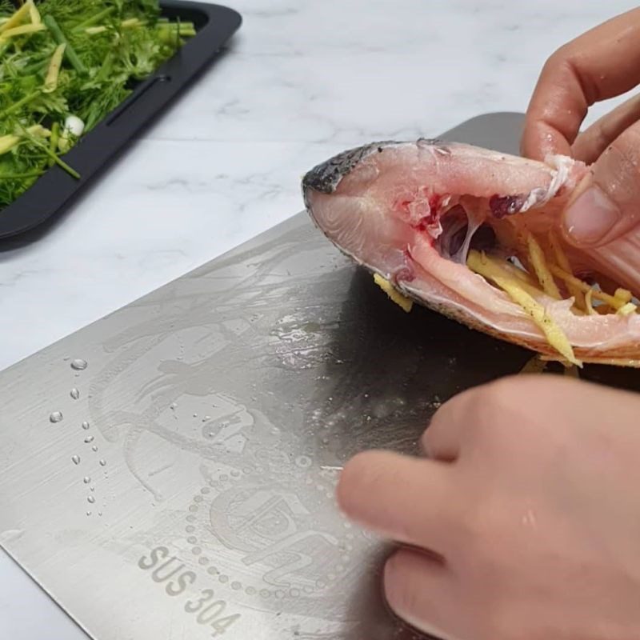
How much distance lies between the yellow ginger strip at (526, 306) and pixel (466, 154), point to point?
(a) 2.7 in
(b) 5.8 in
(a)
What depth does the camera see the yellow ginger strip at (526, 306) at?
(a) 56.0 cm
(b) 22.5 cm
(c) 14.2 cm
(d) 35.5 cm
(a)
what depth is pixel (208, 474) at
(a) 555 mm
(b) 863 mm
(a)
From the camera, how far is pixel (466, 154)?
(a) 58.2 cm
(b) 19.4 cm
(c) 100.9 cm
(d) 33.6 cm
(a)
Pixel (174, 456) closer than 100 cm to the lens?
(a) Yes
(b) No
(a)
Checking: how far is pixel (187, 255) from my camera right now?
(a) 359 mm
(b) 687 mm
(b)
